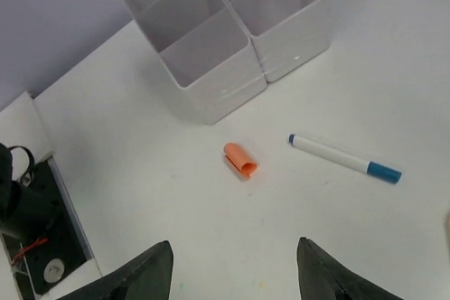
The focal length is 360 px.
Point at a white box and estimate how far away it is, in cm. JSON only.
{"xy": [203, 46], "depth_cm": 39.9}
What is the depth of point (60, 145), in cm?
52.6
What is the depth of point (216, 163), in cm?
41.6
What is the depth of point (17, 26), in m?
0.549
